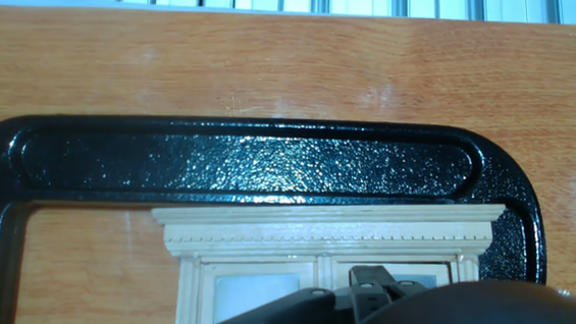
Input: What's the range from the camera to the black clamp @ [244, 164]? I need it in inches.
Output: The black clamp @ [244, 164] sits about 9.1 in away.
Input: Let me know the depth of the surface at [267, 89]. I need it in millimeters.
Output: The depth is 255 mm.
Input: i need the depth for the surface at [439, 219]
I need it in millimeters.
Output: 211 mm, roughly.
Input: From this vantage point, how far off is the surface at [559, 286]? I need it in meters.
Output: 0.238 m or so.
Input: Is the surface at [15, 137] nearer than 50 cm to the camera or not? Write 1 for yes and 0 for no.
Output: 1
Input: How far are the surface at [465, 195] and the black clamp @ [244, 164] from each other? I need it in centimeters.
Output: That's roughly 11.1 cm.
